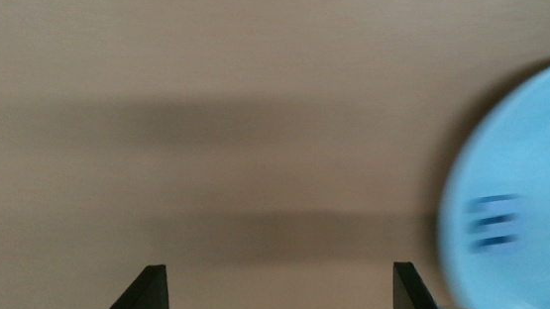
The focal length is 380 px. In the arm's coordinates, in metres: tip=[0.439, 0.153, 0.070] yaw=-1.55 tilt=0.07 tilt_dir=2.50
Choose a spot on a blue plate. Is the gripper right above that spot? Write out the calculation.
Blue plate: pixel (531, 213)
Going straight down, the gripper lands at: (292, 205)
Offset right in the picture: about 0.146 m
Offset up in the picture: about -0.004 m
Picture right, in the arm's axes = (cos(yaw), sin(yaw)) = (cos(-1.55), sin(-1.55)) = (0.021, -1.000)
Picture up, in the arm's axes = (-sin(yaw), cos(yaw)) = (1.000, 0.021)
Move = offset right * picture right + offset up * picture up = 0.146 * (0.021, -1.000) + (-0.004) * (1.000, 0.021) = (-0.001, -0.146) m
Goal = tip + move = (0.439, 0.153) + (-0.001, -0.146) = (0.438, 0.007) m
Length of the move = sqrt((-0.001)^2 + (-0.146)^2) = 0.146 m
Lined up (within 0.02 m)? 0.146 >= 0.02, so no
